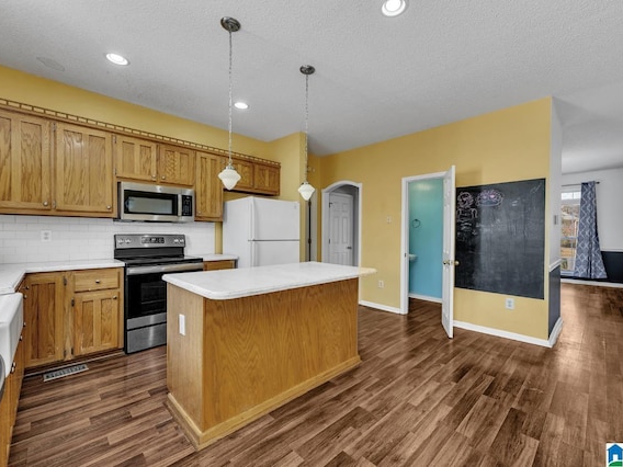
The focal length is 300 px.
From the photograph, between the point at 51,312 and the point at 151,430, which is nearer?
the point at 151,430

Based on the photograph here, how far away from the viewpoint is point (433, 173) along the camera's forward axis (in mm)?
4088

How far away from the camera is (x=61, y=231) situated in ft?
10.3

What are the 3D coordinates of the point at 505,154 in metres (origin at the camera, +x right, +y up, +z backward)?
(2.29, 0.94, -3.45)

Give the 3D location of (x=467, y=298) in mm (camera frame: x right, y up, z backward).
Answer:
(2022, -842, -3783)

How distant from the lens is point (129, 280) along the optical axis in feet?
9.84

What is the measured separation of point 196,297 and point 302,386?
112 centimetres

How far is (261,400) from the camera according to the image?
2070 millimetres

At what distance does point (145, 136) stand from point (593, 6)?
4016mm

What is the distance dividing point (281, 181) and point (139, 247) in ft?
7.08

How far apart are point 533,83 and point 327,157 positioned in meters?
3.30

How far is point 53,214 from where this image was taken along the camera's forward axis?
2890mm

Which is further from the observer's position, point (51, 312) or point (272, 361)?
point (51, 312)

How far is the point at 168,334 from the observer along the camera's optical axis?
222 centimetres

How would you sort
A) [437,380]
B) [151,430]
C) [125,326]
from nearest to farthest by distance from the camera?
[151,430] → [437,380] → [125,326]

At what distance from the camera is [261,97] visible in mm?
3281

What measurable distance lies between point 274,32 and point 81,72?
1.99m

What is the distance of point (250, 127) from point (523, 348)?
4.30m

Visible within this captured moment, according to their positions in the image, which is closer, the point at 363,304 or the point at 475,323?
the point at 475,323

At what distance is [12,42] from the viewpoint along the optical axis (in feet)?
7.90

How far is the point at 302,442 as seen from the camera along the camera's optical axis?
1.77 metres

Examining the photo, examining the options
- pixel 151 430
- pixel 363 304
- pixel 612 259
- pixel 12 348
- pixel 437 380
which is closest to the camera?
pixel 12 348

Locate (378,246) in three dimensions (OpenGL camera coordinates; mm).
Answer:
(1099, -205, -4776)
